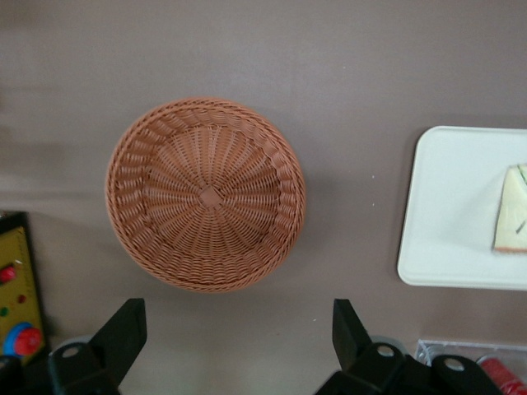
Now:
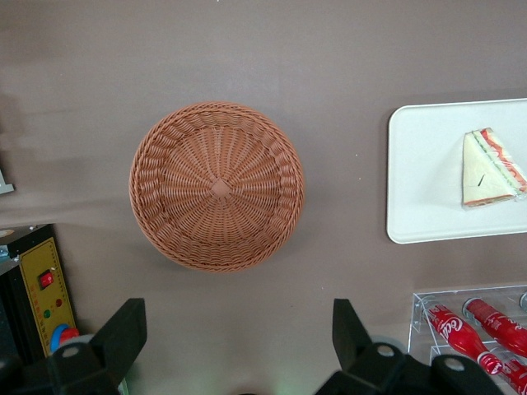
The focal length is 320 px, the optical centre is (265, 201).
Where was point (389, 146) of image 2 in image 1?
[413, 171]
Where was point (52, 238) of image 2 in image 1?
[22, 228]
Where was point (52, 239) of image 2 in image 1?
[22, 229]
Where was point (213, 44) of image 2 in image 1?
[220, 30]
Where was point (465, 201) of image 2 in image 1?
[496, 245]
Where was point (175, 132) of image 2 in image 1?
[164, 128]
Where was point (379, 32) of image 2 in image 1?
[419, 34]
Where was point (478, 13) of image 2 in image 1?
out of view
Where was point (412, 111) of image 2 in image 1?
[448, 133]
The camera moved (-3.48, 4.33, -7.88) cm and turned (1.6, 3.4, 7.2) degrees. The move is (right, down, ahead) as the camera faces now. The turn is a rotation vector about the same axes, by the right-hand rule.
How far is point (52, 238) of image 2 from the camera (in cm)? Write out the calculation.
Match in image 1: (22, 228)
Lens distortion: small
Corrected for the turn = (22, 228) rotated by (-1.6, -3.4, -7.2) degrees = (-4, 272)
Shift in x = -4 - 52 = -56 px
Pixels from centre = -4 - 265 = -269 px
Depth = (focal length * move right - pixels from centre * move ahead) / shift = (320 * (-3.48) - (-269) * (-7.88)) / (-56) = (-1113.6 - 2119.72) / (-56) = -3233.32 / (-56) = 57.7 cm
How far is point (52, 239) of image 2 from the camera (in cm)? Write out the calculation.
Match in image 1: (22, 229)
Lens distortion: small
Corrected for the turn = (22, 229) rotated by (-1.6, -3.4, -7.2) degrees = (-4, 273)
Shift in x = -4 - 52 = -56 px
Pixels from centre = -4 - 265 = -269 px
Depth = (focal length * move right - pixels from centre * move ahead) / shift = (320 * (-3.48) - (-269) * (-7.88)) / (-56) = (-1113.6 - 2119.72) / (-56) = -3233.32 / (-56) = 57.7 cm
